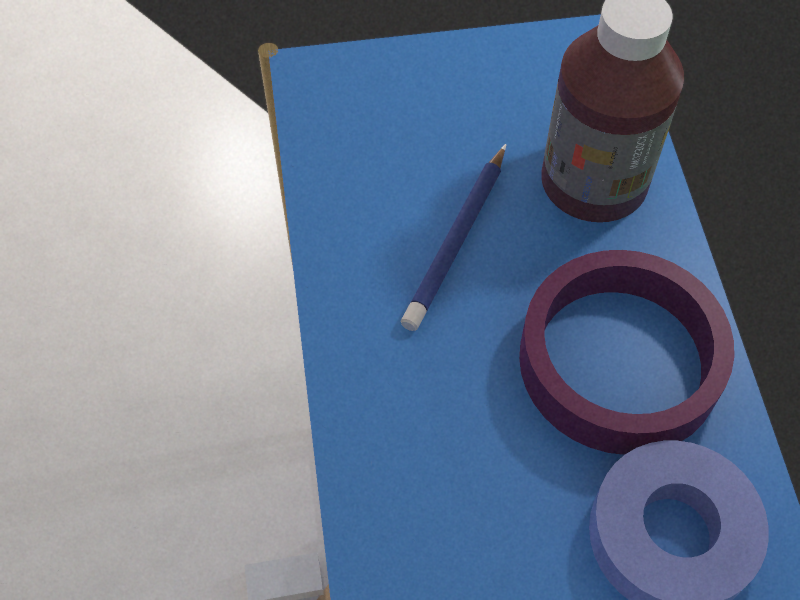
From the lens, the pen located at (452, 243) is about 530mm away.
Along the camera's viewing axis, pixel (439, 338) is 513mm out.
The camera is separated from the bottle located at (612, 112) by 477mm.
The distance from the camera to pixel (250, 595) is 961mm.
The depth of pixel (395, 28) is 2372mm.
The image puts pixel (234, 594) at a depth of 979mm.
